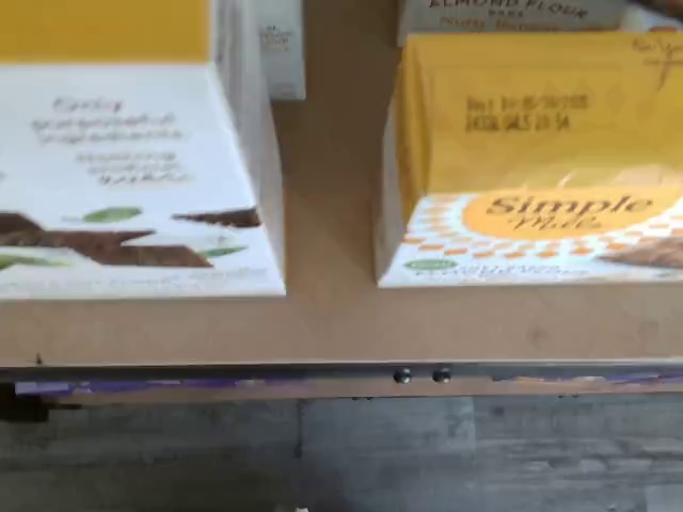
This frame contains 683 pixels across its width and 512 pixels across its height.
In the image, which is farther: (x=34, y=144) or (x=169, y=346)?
(x=169, y=346)

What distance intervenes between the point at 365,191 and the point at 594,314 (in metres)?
0.12

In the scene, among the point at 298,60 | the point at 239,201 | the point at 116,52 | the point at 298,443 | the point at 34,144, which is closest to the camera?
the point at 116,52

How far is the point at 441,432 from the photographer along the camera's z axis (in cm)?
96.6

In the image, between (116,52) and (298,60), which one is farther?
(298,60)

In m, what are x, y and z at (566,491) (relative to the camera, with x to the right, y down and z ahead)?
(0.317, 0.329, 0.954)

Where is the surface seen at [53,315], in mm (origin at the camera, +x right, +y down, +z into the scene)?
(-128, 20, 280)

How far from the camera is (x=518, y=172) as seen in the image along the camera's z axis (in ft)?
0.52

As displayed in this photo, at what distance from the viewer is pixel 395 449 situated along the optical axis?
0.96m

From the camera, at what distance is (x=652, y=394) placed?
0.99m

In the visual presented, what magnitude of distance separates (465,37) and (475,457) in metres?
0.88

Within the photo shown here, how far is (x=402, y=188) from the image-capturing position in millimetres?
189

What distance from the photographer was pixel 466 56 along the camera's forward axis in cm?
16.3

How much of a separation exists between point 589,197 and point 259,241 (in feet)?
0.30

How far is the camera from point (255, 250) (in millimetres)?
201

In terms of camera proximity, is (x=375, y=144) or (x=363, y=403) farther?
(x=363, y=403)

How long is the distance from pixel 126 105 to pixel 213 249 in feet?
0.30

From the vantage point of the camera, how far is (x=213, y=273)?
0.23 metres

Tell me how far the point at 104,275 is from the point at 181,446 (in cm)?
79.3

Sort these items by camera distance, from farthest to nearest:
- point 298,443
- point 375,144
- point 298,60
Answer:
point 298,443, point 375,144, point 298,60

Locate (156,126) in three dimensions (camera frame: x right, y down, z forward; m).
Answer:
(-0.034, -0.025, 0.113)

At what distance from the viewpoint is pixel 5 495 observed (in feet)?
3.06

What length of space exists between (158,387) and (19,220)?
766 millimetres
